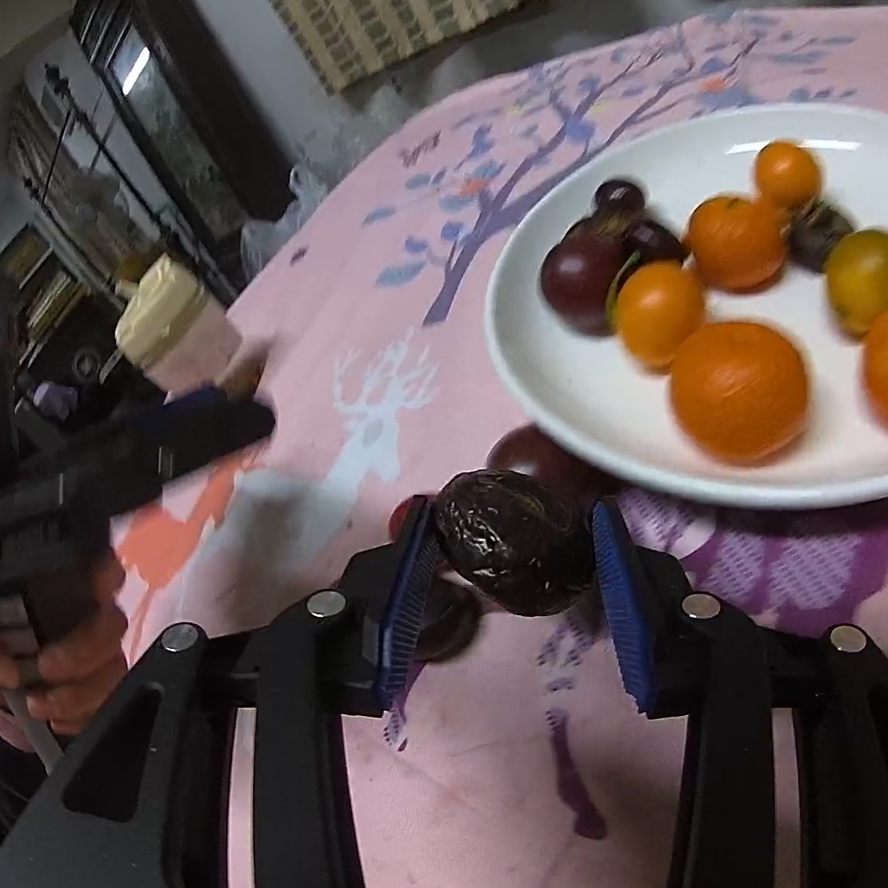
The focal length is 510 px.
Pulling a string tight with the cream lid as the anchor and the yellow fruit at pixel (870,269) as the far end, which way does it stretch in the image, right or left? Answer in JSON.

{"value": "right"}

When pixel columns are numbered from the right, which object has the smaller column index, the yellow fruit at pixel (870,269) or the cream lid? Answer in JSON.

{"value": "the yellow fruit"}

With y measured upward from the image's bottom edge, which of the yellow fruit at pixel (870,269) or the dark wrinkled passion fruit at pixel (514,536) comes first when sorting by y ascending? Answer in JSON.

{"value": "the dark wrinkled passion fruit"}

